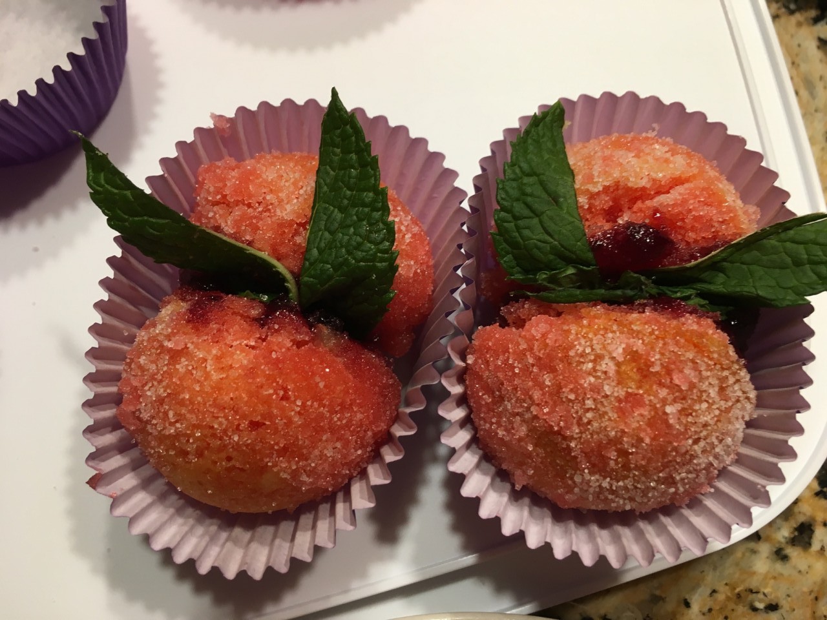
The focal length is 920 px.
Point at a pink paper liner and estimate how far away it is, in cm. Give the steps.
Pixel: (159, 281)
Edge pixels: (173, 558), (365, 112)
Apparent span = √((365 − 173)² + (558 − 112)²) = 486 px
Actual span ≈ 7.7 cm
Depth = focal length × actual span ÷ apparent span = 920 × 7.7 ÷ 486 = 14.6 cm
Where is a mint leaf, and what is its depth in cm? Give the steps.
Pixel: (349, 230)
Edge pixels: (334, 88), (356, 336)
Apparent span = √((356 − 334)² + (336 − 88)²) = 249 px
Actual span ≈ 3.6 cm
Depth = focal length × actual span ÷ apparent span = 920 × 3.6 ÷ 249 = 13.3 cm
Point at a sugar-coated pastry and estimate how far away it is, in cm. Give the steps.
Pixel: (607, 403)
Edge pixels: (468, 387), (749, 418)
Apparent span = √((749 − 468)² + (418 − 387)²) = 283 px
Actual span ≈ 3.9 cm
Depth = focal length × actual span ÷ apparent span = 920 × 3.9 ÷ 283 = 12.7 cm
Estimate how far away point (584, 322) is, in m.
0.13
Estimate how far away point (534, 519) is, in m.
0.14
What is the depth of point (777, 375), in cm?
14.1
